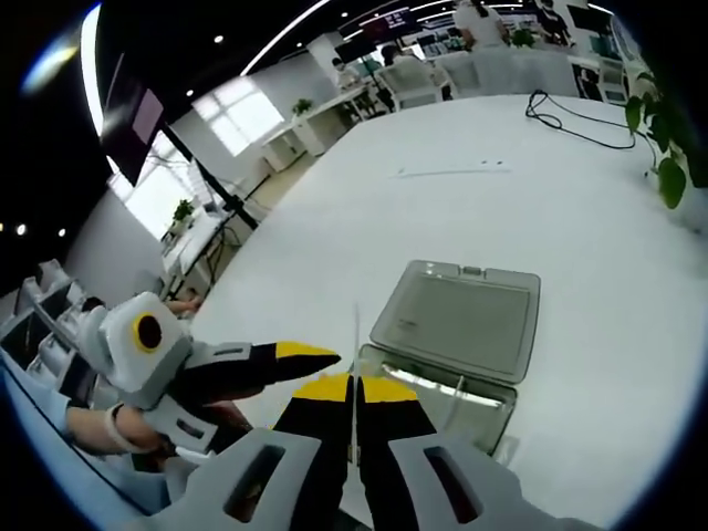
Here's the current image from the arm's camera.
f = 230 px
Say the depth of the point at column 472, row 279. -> ~23.7 cm
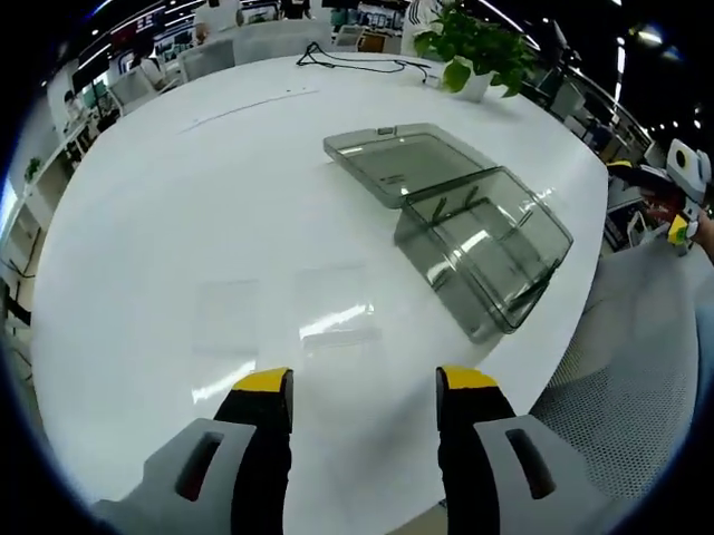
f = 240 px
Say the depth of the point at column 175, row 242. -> ~16.5 cm
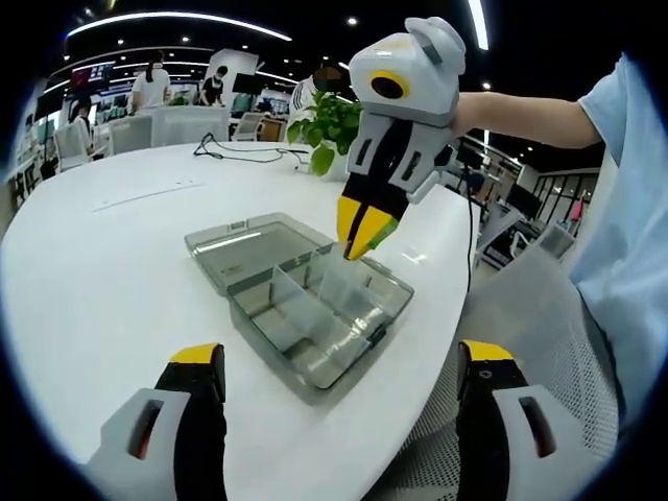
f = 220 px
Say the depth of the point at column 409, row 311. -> ~27.4 cm
